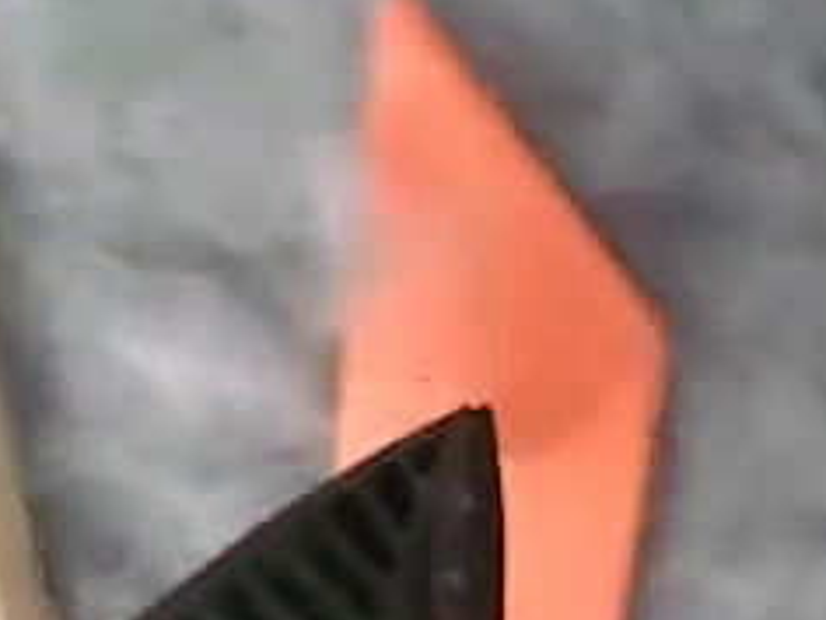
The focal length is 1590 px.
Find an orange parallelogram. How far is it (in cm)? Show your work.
Position in the image: (491, 373)
Endpoints: (338, 400), (656, 430)
Apparent size = √((656 - 338)² + (430 - 400)²) = 319 px
True size ≈ 2.8 cm
Depth = focal length × true size / apparent size = 1590 × 2.8 / 319 = 14.0 cm
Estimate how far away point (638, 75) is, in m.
0.13
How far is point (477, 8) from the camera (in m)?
0.13
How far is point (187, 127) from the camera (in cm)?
13.2
